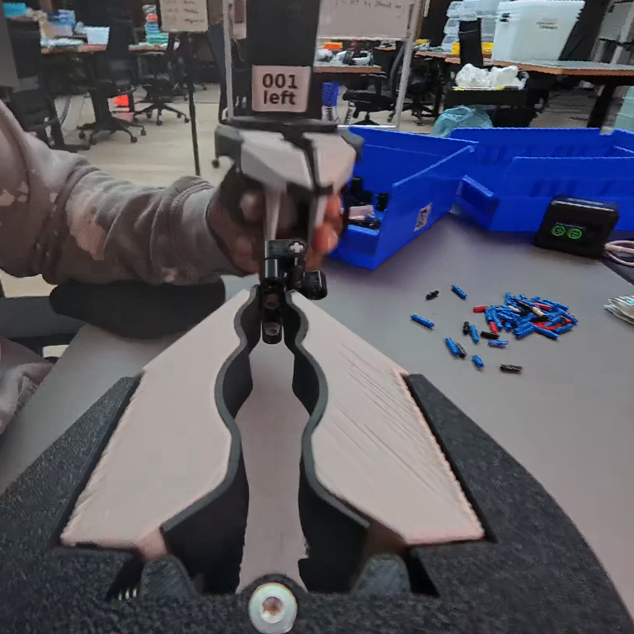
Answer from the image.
Estimate the true distance between pixel x=441, y=368 and pixel x=51, y=213.
38.6 cm
What's the depth of the small black brick assembly seen at x=283, y=276 in this frame?
13.7 cm
What depth does the camera see the grey table seen at x=540, y=431 at?
31.1 cm
